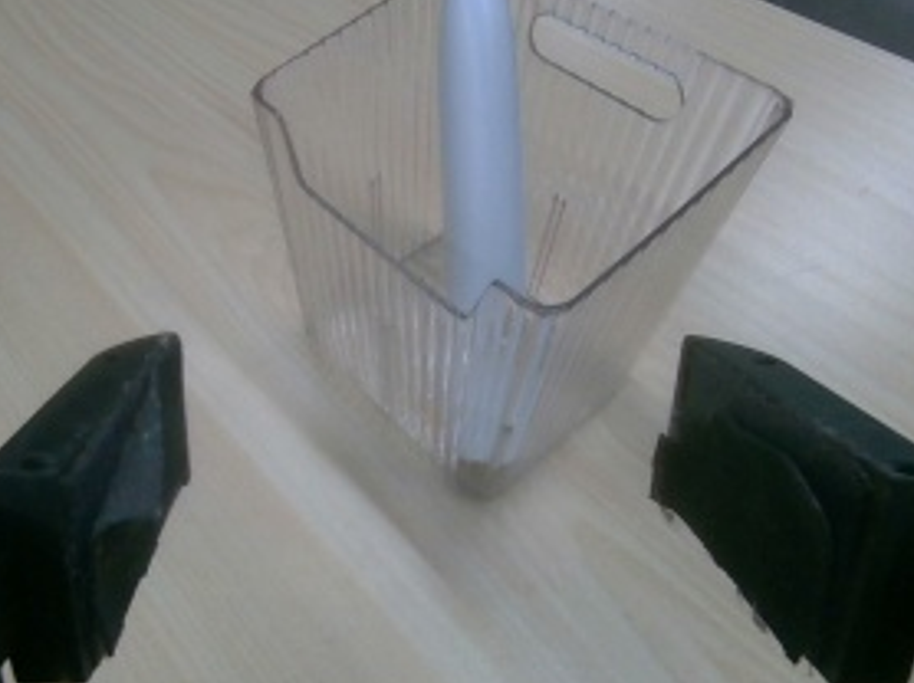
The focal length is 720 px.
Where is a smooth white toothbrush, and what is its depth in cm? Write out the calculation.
Position in the image: (481, 116)
Opposite edges: (441, 123), (516, 121)
Size in the image = sqrt((516 - 441)^2 + (123 - 121)^2) = 75 px
True size: about 2.2 cm
Distance from the camera = focal length * true size / size in the image = 720 * 2.2 / 75 = 21.1 cm
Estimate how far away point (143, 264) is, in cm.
30.0
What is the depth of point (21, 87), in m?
0.378
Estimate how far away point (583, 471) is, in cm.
24.1
